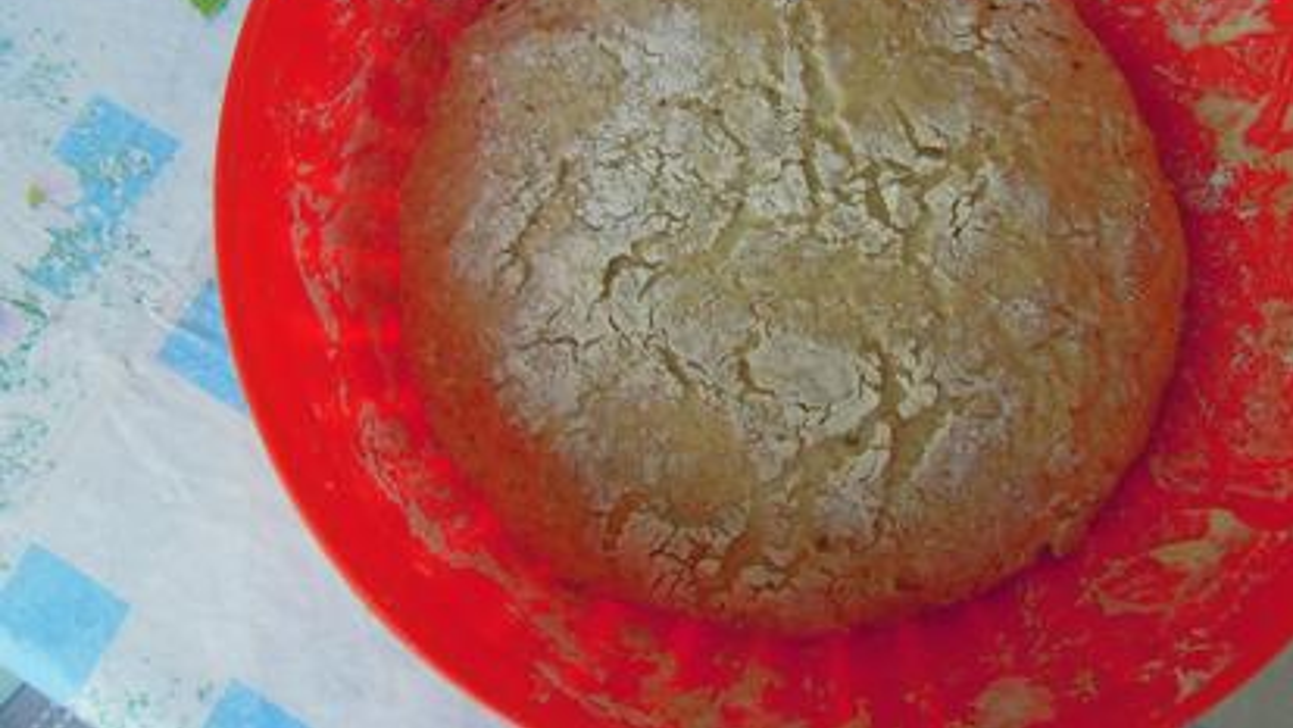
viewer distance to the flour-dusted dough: 59.5 centimetres
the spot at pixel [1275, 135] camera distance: 62.7 centimetres
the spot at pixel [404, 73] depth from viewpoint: 65.1 centimetres
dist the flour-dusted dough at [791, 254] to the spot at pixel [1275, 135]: 15.4 centimetres
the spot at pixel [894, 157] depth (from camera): 60.4 centimetres
